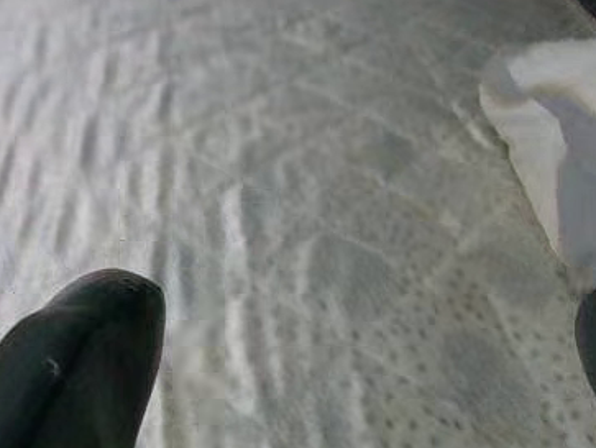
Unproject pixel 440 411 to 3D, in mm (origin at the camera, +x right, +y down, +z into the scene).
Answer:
(100, 131, 458)

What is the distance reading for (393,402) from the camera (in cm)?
45.8

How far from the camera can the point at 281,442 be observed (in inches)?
16.82

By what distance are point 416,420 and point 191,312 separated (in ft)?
0.60

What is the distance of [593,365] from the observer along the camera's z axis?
0.318ft

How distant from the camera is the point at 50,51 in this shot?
772mm

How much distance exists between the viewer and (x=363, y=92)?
2.548 ft

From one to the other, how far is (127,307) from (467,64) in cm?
82.9

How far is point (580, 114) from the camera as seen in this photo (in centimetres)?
57.8

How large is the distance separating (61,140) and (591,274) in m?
0.49

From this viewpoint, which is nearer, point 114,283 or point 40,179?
point 114,283

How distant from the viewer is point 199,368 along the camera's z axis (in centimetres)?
46.5

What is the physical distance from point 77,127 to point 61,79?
0.301 ft

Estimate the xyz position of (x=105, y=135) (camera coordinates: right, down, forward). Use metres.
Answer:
(-0.185, -0.085, 0.664)

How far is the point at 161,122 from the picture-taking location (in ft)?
2.26

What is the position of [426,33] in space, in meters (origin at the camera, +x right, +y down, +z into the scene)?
(0.172, -0.255, 0.908)

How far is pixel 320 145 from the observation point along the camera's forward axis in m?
0.69

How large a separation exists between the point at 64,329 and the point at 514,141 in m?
0.64

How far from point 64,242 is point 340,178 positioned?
0.26 meters

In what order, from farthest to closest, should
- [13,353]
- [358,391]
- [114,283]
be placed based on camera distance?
1. [358,391]
2. [114,283]
3. [13,353]

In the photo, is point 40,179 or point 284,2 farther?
point 284,2

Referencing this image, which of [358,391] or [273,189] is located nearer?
[358,391]

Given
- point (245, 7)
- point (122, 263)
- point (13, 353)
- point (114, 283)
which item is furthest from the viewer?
point (245, 7)
